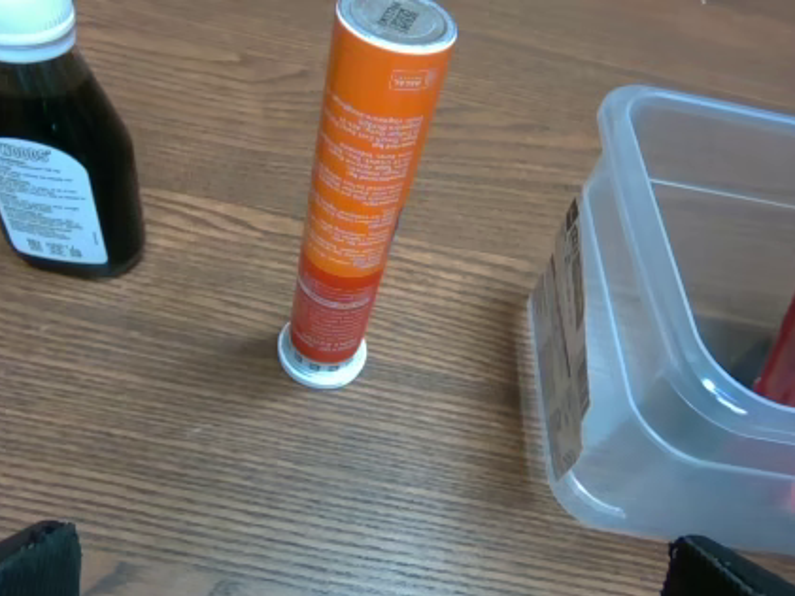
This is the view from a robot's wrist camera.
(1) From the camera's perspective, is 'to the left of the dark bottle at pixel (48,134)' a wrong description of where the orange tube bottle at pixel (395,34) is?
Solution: Yes.
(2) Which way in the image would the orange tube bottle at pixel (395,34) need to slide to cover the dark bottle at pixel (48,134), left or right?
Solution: Left.
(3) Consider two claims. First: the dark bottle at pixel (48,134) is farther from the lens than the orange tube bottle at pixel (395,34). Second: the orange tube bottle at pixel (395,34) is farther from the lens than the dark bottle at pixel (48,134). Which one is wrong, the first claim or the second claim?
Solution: The second claim.
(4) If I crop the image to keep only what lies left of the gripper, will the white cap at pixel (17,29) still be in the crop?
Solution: Yes.
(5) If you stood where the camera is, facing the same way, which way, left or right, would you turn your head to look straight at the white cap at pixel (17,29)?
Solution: Left.
